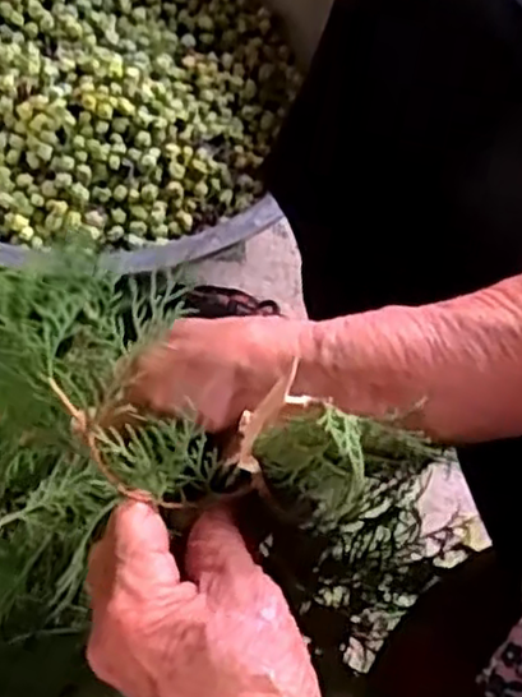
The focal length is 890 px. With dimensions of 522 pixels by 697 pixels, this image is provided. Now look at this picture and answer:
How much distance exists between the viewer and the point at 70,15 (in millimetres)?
825

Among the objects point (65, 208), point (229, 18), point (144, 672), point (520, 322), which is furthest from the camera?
point (229, 18)

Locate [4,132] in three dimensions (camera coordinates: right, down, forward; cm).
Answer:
(-22.4, -18.8, 77.5)

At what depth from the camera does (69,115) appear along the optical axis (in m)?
0.757

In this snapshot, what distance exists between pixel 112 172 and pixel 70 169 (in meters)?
0.036

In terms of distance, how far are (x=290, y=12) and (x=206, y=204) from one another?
20.8 cm

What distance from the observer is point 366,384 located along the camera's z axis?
32.5 cm

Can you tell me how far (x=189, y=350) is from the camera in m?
0.340

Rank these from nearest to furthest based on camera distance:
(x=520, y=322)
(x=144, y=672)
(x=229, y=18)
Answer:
(x=144, y=672) < (x=520, y=322) < (x=229, y=18)

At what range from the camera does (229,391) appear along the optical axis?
33.4 cm

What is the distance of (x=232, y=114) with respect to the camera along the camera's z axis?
2.650 ft

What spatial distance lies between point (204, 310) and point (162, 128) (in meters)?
0.171

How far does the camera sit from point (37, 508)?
0.337m

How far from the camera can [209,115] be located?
2.627ft

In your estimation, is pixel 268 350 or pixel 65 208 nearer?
pixel 268 350

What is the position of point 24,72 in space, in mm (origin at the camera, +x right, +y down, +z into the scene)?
(-210, -244, 794)

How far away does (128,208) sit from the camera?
29.80 inches

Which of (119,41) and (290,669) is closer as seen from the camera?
(290,669)

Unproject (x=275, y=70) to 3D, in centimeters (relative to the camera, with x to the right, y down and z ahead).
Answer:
(1.2, -25.0, 82.6)

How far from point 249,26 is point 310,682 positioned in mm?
688

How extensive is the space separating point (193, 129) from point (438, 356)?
52.0 cm

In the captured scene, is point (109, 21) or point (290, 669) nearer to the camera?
point (290, 669)

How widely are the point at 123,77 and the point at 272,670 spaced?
0.617m
